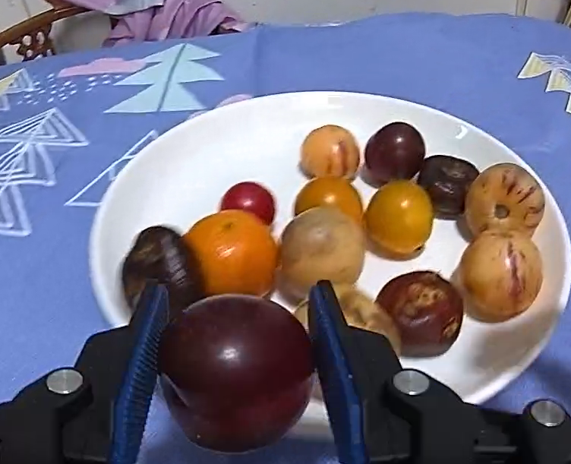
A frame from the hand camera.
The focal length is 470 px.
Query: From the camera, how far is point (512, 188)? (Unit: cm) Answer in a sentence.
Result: Point (512, 188) lies at roughly 22.5 cm from the camera.
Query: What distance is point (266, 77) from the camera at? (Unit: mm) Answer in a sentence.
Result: Measured from the camera, point (266, 77) is 413 mm away.
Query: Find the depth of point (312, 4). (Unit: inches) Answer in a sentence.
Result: From the viewpoint of this photo, point (312, 4) is 48.7 in away.
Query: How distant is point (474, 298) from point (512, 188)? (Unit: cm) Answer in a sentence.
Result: The vector from point (512, 188) to point (474, 298) has a length of 6.3 cm.
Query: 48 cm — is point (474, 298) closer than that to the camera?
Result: yes
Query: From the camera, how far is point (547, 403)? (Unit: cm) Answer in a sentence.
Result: From the lens, point (547, 403) is about 7.4 cm away.
